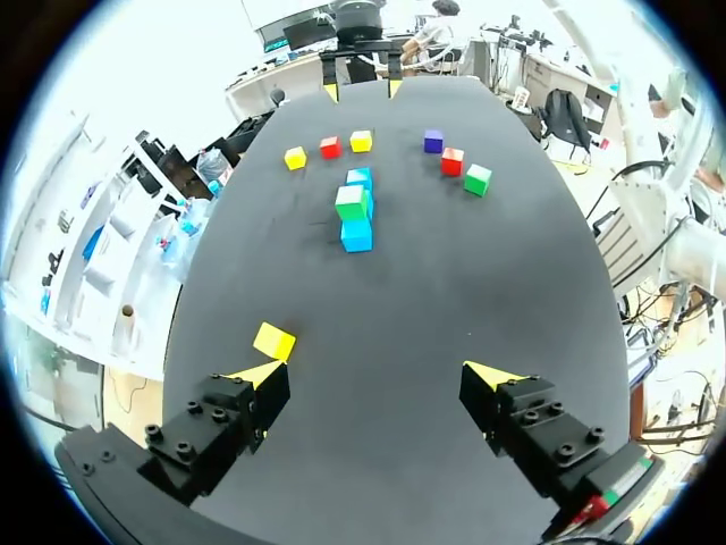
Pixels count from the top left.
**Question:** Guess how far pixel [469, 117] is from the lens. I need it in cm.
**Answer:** 40.8

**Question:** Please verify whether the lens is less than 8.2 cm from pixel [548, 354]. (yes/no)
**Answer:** no

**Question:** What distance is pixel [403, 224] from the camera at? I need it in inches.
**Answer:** 11.8

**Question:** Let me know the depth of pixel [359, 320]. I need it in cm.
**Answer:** 25.3

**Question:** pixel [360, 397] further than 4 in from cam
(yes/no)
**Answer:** yes

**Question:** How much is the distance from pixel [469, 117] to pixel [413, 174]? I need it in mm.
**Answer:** 252

